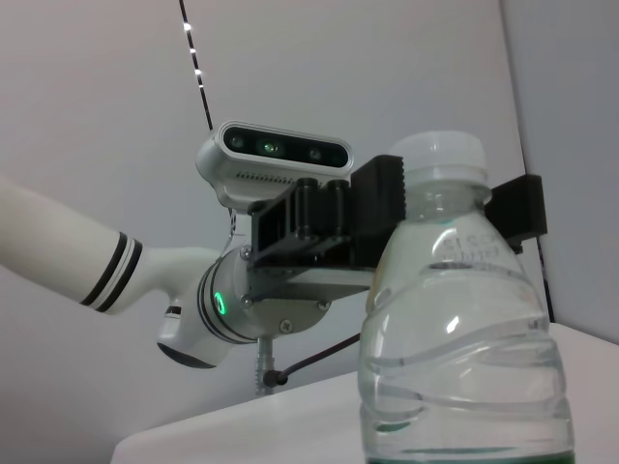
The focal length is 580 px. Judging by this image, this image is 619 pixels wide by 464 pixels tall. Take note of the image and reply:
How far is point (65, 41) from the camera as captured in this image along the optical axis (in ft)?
2.239

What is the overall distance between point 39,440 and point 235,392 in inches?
9.32

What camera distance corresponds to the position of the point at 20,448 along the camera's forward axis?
2.289ft

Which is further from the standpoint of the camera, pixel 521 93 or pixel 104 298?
pixel 521 93

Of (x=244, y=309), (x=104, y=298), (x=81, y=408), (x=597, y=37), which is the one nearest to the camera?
(x=244, y=309)

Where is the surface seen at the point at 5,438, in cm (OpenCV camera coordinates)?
(-36.5, 24.1, 69.3)

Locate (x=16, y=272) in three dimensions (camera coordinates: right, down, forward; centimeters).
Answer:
(-16.2, 2.1, 32.0)

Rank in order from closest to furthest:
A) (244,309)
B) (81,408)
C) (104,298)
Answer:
(244,309) → (104,298) → (81,408)

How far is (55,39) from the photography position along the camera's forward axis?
2.228 feet

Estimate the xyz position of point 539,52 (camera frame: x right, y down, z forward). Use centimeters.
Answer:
(27.0, -22.0, 71.8)

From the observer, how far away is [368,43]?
2.483ft

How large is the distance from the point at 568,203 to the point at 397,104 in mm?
248

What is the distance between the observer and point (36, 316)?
0.690 m

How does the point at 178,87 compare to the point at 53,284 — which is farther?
the point at 178,87

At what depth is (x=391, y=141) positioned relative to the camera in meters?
0.772

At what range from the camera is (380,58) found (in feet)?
2.495

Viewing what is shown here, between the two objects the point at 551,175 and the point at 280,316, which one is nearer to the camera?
the point at 280,316

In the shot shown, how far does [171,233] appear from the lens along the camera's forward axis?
74.0cm

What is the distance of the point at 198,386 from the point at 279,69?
41.8 cm

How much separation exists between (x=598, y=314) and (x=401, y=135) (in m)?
0.330

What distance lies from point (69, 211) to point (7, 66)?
43.2cm

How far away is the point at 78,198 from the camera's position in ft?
2.303

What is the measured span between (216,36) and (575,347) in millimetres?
586
